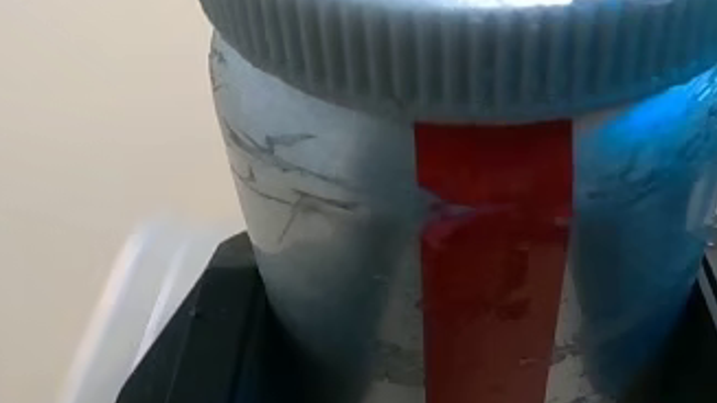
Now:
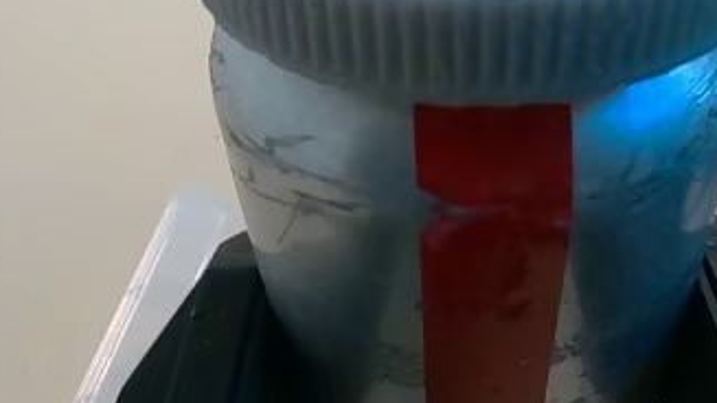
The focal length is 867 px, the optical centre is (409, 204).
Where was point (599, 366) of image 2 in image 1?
on the gripper
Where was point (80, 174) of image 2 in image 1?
[46, 190]
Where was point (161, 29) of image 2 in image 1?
[121, 44]
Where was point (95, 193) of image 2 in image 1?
[62, 209]
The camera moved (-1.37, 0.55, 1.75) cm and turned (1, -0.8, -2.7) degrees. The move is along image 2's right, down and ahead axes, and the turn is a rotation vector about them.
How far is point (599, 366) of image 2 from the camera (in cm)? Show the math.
In image 1: it moves with the camera, so can't triangulate
Depth ≈ 8.9 cm
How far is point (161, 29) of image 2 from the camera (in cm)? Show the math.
In image 1: (121, 44)
Lens distortion: small
With the camera's turn undone = (121, 44) rotated by (-1, 0.8, 2.7) degrees = (143, 47)
Parallax in x = 143 − 161 = -18 px
Pixels from centre = 143 − 409 = -266 px
Depth = (focal length × move right − pixels from centre × move ahead) / parallax = (867 × (-1.37) − (-266) × 1.75) / (-18) = (-1187.79 − (-465.5)) / (-18) = -722.29 / (-18) = 40.1 cm
